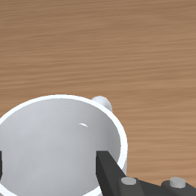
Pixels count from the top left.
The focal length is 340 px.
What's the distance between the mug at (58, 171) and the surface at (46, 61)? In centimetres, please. 20.0 cm
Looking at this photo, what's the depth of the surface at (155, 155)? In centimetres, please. 29.8 cm
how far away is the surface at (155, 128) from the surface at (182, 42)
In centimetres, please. 14.7 cm
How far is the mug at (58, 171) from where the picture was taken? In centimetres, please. 23.0 cm
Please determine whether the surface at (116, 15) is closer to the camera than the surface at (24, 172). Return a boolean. False
